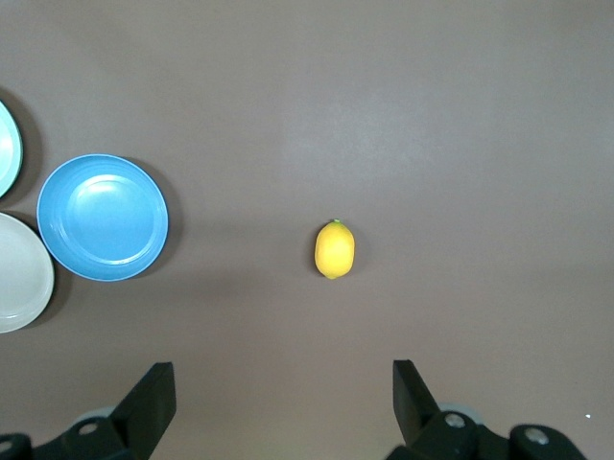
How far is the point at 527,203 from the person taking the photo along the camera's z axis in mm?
613

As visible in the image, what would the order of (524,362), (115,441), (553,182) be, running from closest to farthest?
(115,441)
(553,182)
(524,362)

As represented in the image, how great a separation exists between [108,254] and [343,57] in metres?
0.483

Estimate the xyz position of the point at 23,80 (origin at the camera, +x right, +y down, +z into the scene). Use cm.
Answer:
(-43.7, -23.2, 56.2)

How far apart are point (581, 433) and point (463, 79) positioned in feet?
2.218

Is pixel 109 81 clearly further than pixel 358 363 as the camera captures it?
No

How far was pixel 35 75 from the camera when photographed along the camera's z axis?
56.2cm

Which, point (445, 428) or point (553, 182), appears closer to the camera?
point (445, 428)

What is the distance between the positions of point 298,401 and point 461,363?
0.973 feet

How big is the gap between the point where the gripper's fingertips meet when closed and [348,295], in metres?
0.475

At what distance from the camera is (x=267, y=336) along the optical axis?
0.636m

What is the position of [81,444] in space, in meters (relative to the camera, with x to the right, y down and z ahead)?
(-0.060, 0.056, 0.096)

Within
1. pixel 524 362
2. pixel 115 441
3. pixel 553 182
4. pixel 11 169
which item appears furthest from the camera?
pixel 524 362

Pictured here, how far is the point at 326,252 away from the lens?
565 millimetres

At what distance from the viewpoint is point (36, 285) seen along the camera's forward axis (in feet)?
1.902

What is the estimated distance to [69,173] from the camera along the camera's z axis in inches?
22.18

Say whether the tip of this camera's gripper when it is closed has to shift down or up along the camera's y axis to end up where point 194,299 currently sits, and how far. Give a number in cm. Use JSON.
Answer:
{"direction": "down", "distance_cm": 5.5}

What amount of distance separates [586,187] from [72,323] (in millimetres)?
892

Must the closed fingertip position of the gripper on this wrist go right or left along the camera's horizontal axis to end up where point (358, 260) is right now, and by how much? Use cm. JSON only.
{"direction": "right", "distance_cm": 9.2}

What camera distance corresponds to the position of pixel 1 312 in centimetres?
57.9

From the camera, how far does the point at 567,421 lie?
0.678m

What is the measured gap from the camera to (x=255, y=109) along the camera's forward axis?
0.579m

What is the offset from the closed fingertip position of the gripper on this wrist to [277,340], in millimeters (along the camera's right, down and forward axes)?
(-44, 128, 474)

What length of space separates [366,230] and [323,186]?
10.1 cm

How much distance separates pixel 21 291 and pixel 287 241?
42.6cm

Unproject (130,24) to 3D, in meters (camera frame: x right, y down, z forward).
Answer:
(-0.269, -0.313, 0.554)

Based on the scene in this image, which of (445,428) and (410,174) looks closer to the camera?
(445,428)
